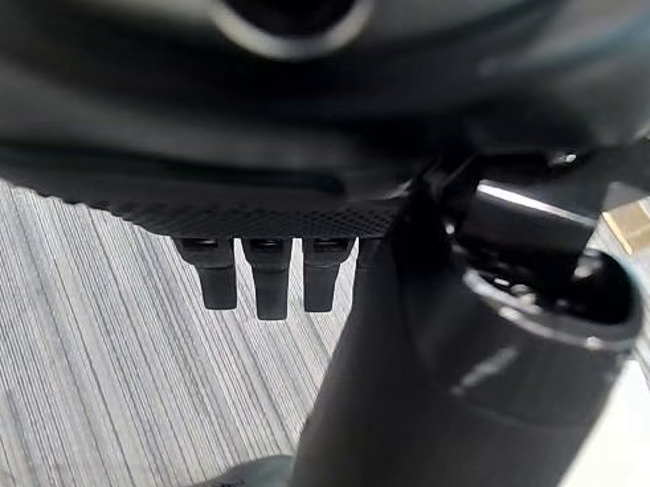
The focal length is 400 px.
distance from the surface at (306, 208) to the surface at (346, 197) (cm) ... 0.8
the surface at (50, 315) camera depth (cm) ... 51.5
the surface at (346, 197) z distance from camera (cm) ... 6.8
proximity winner the surface at (77, 359) vs the surface at (306, 208) ... surface at (306, 208)
the surface at (140, 159) depth value (cm) ... 5.9
the surface at (3, 311) camera range (cm) ... 50.7
